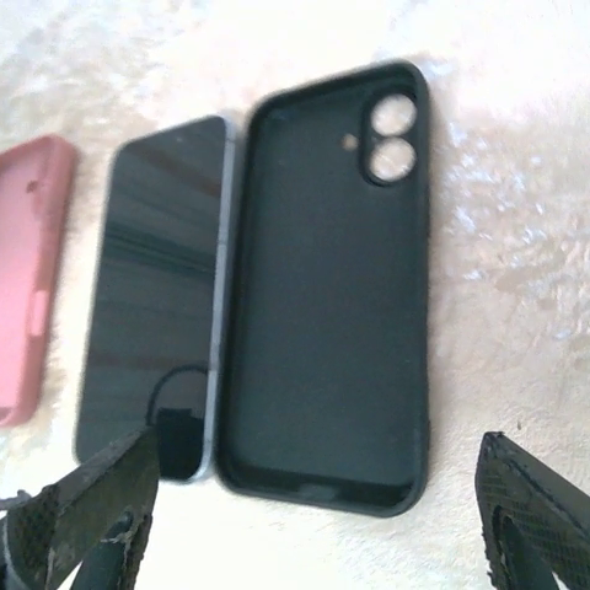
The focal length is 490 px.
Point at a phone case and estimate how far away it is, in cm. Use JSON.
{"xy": [323, 423], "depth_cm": 15.6}
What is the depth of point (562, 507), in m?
0.067
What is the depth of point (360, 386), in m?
0.154
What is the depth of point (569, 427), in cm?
13.0
